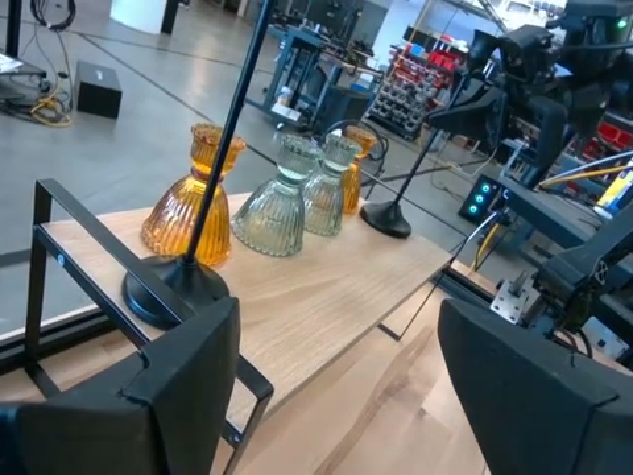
From the end effector fingertips to the orange vase at (169, 224) it is 251 millimeters.
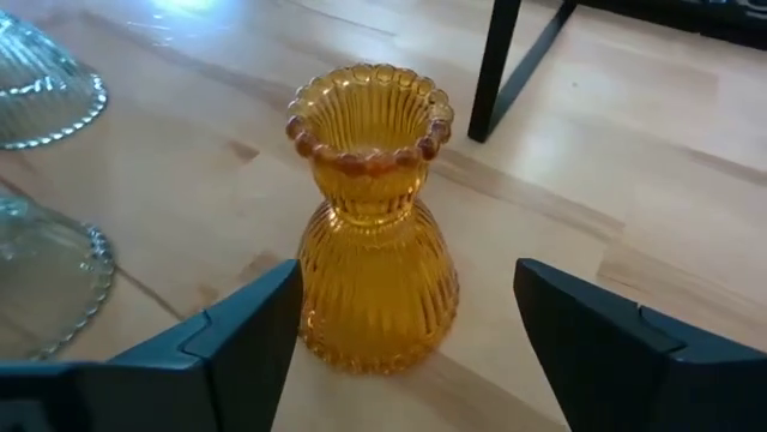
From the end effector fingertips to the orange vase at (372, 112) it is 50 millimeters.
